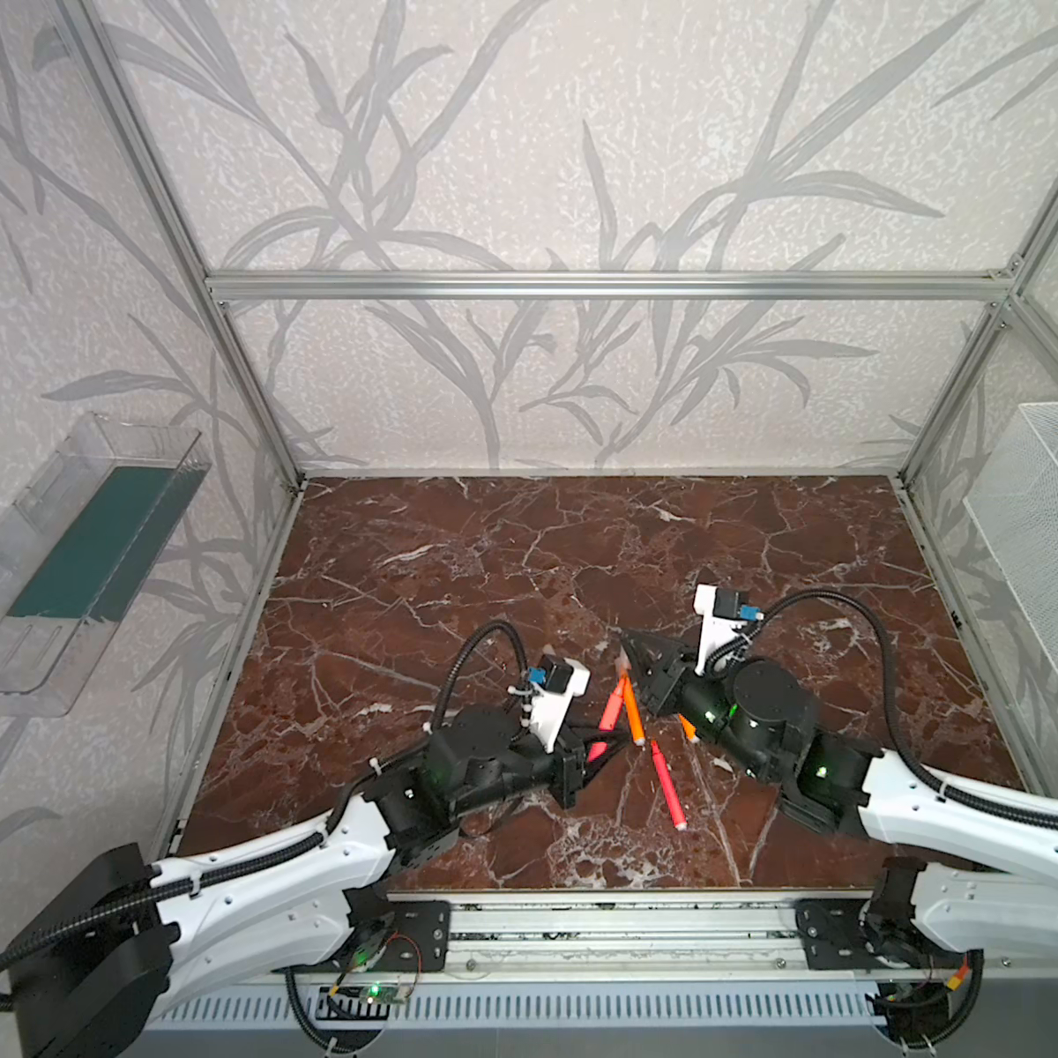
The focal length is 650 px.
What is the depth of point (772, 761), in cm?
60.3
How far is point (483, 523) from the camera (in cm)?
116.9
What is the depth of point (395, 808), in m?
0.59
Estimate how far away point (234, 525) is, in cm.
109.1
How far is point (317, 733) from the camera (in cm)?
91.6
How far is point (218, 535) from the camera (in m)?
1.04
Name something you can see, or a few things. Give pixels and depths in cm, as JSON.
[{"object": "yellow-orange highlighter pen", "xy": [637, 728], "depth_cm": 90.7}, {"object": "aluminium cage frame", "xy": [287, 462], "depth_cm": 122.6}]
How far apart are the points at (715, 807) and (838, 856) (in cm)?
15.8
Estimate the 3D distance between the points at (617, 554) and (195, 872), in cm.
77.1
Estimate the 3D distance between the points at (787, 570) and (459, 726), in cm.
69.9
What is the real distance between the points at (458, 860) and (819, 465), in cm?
95.8
